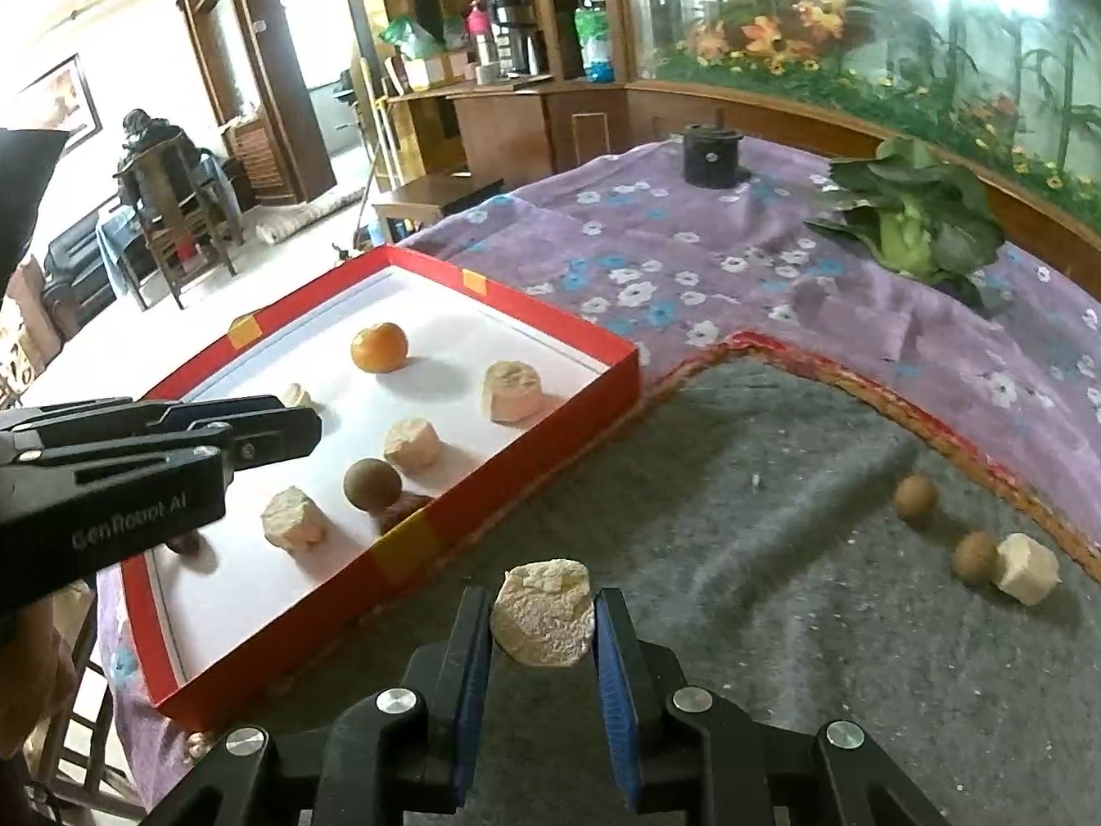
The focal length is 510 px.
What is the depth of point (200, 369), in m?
0.314
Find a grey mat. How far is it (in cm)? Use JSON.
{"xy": [816, 634], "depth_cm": 16.0}
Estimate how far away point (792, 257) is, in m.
0.333
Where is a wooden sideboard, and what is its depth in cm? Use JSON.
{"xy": [530, 118], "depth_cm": 125.2}
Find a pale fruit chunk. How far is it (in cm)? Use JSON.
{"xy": [546, 621], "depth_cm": 11.3}
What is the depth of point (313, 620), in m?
0.169
